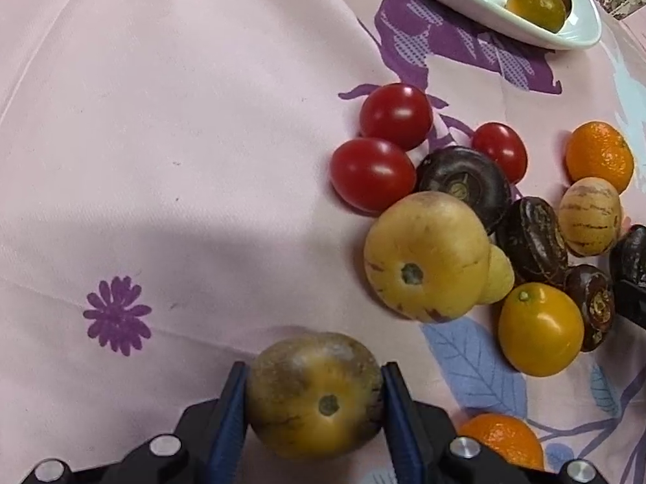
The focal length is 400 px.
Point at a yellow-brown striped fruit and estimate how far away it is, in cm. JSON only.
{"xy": [315, 403], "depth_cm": 10.0}
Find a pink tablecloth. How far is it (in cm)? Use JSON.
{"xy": [55, 183], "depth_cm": 12.8}
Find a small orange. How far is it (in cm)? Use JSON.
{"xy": [503, 437], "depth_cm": 12.2}
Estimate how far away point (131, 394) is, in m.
0.121
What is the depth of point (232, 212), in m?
0.145
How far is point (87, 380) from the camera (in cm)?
11.8
